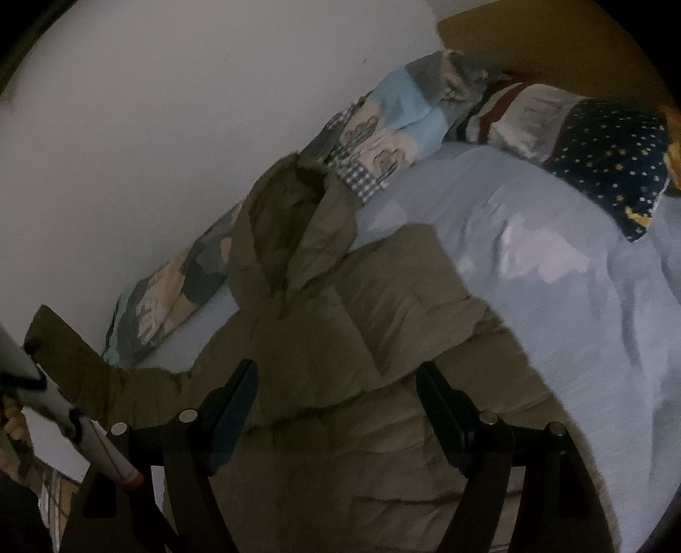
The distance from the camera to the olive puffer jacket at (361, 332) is 11.3in.
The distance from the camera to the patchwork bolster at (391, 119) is 20.8in.
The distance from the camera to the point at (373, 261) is 13.7in.
